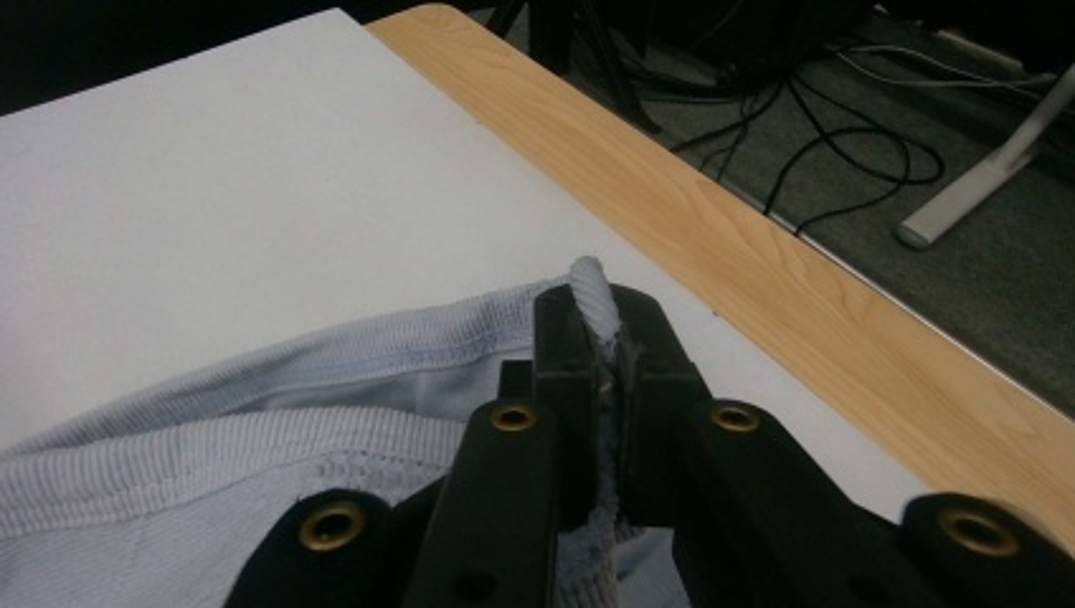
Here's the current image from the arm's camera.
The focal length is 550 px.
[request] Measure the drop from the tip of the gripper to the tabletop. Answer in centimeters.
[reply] 12.7
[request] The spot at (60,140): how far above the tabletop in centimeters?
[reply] 0.0
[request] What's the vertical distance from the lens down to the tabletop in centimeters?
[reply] 22.2
